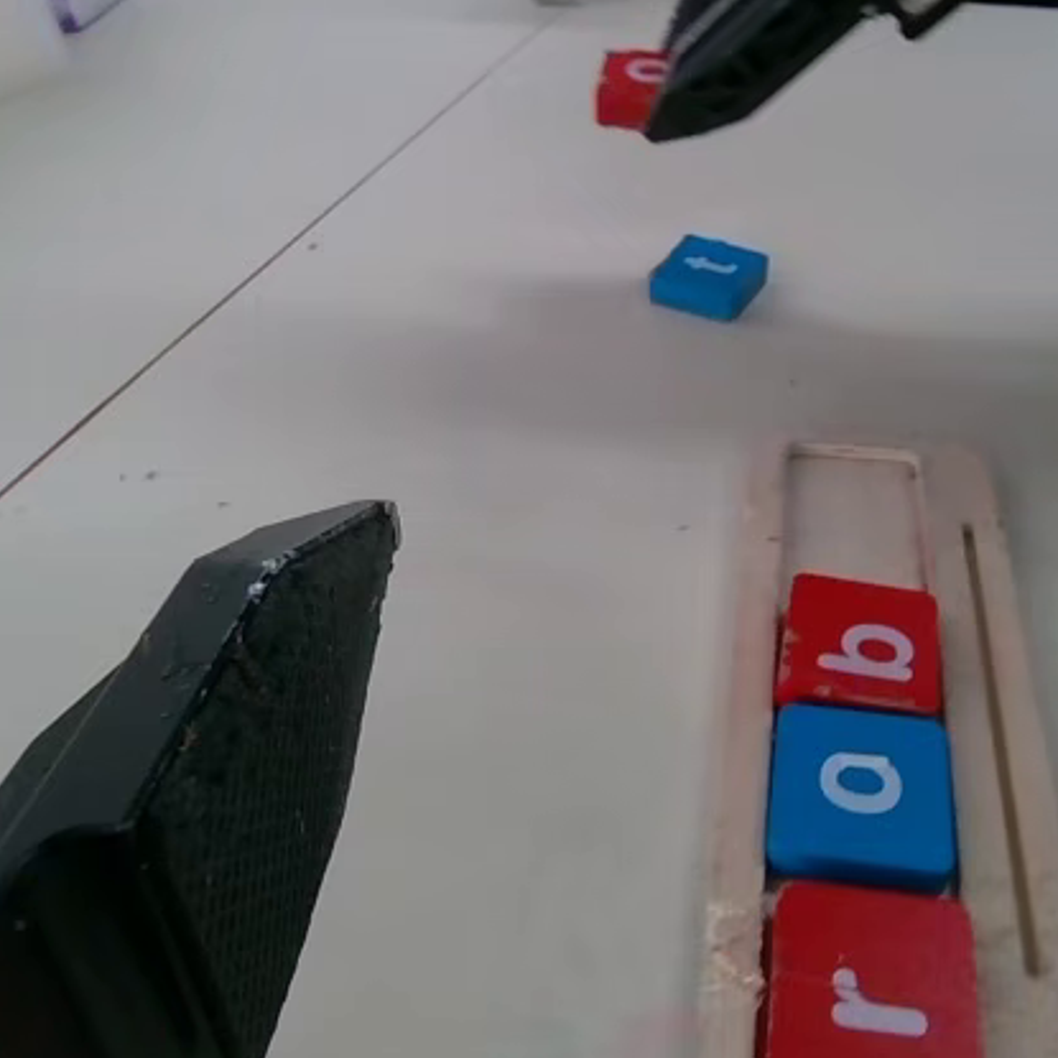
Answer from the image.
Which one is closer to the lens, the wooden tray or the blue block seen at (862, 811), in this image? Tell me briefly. I'd say the blue block.
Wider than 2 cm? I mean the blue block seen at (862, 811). yes
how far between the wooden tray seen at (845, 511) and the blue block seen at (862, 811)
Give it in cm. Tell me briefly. The distance is about 8.5 cm.
